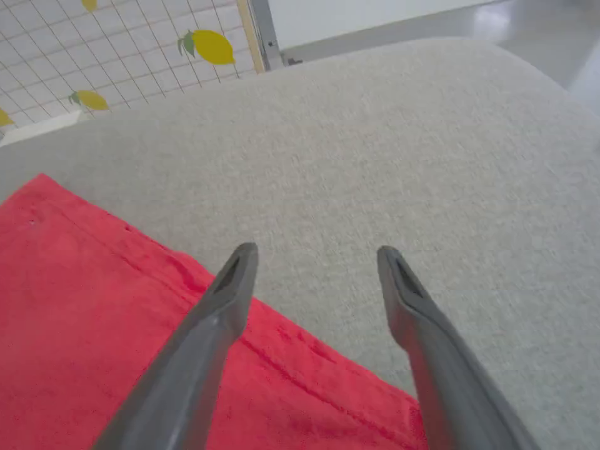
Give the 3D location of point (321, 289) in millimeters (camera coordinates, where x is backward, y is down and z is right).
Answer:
(-166, 35, 12)

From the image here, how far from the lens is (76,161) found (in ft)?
0.87

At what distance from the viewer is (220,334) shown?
76mm

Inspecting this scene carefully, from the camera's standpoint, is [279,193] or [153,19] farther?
[153,19]

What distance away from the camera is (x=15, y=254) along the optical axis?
7.96 inches

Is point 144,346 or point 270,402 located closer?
point 270,402

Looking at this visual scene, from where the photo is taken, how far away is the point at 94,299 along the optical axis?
0.574 feet

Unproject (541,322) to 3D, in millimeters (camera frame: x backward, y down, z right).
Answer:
(-145, 48, 118)

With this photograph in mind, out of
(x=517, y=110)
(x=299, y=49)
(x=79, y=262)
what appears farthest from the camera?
(x=299, y=49)

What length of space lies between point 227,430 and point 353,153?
0.596 ft

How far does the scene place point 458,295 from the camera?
156 millimetres

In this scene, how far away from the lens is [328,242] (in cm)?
18.2

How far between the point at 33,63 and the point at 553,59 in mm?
1372

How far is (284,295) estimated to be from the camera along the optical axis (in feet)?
0.54

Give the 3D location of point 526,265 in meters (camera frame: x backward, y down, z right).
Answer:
(-0.161, 0.022, 0.122)

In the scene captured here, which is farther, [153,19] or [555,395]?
[153,19]

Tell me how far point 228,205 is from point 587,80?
42.97 inches

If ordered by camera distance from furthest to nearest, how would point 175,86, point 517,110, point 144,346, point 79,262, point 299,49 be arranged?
1. point 299,49
2. point 175,86
3. point 517,110
4. point 79,262
5. point 144,346

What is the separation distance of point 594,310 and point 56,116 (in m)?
1.06

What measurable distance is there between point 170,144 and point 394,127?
183mm

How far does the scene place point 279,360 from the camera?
147mm

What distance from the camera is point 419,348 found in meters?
0.07

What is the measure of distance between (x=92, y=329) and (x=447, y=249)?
0.661 ft
